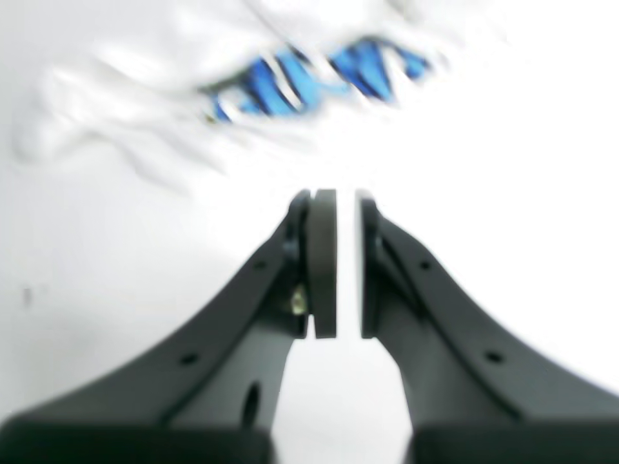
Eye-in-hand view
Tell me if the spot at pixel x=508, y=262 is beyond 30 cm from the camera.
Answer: no
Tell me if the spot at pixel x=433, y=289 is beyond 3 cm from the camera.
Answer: yes
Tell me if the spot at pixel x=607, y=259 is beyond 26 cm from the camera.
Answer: no
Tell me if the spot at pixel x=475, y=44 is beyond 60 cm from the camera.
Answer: no
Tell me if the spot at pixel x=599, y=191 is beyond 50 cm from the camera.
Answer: no
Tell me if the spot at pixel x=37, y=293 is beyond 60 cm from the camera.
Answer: no
